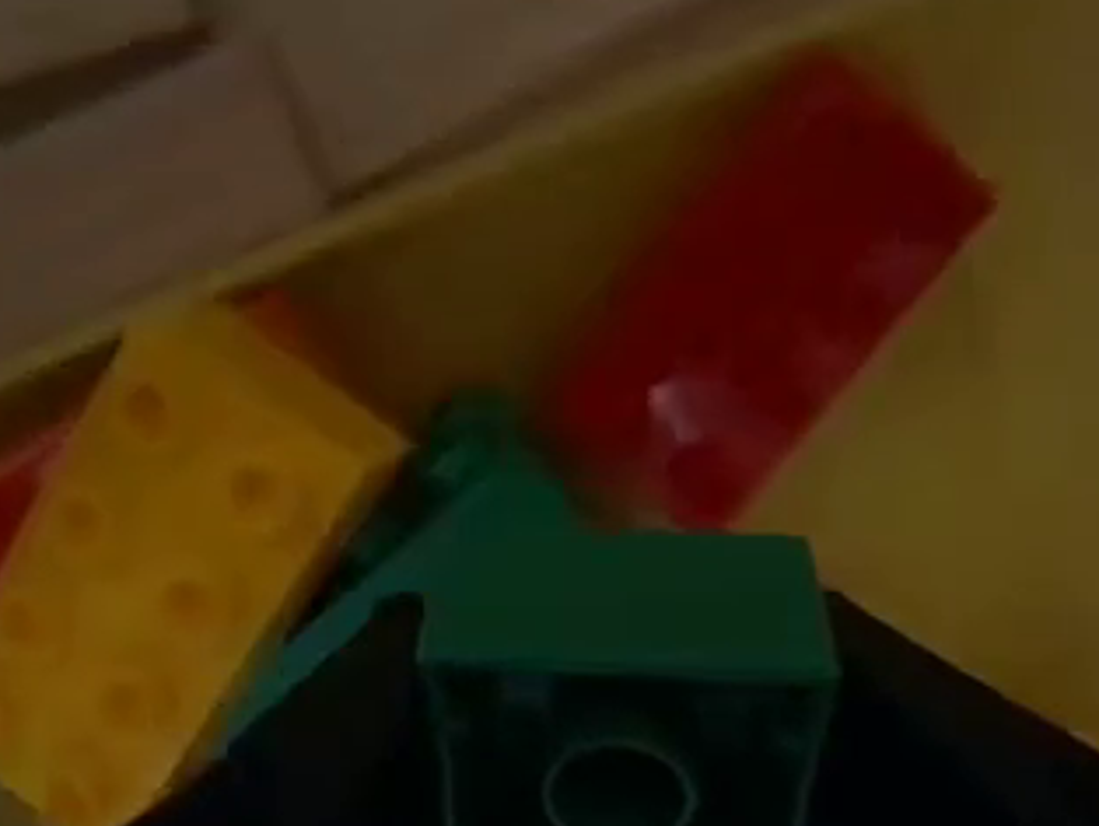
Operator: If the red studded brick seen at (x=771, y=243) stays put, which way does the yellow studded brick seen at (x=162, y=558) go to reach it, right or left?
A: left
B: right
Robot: B
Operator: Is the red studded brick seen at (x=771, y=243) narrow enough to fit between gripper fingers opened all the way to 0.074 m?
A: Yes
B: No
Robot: A
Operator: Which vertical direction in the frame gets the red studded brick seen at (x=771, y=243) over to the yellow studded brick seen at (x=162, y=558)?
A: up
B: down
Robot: B
